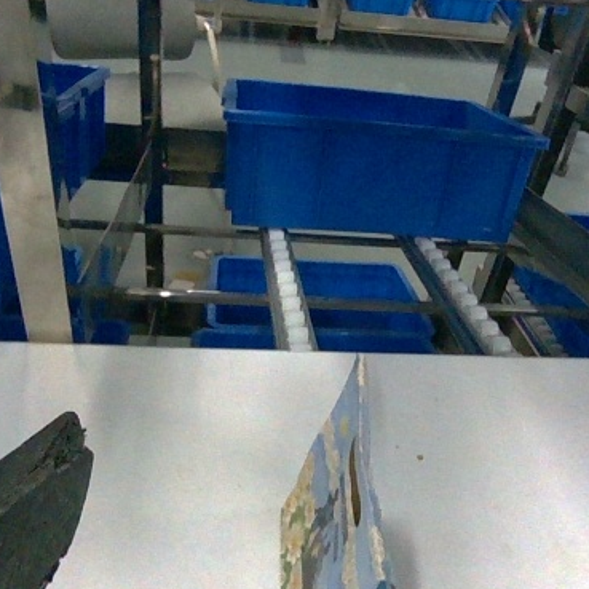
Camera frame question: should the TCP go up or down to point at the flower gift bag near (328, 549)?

Down

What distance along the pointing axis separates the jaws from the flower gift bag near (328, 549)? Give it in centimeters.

14.0 cm

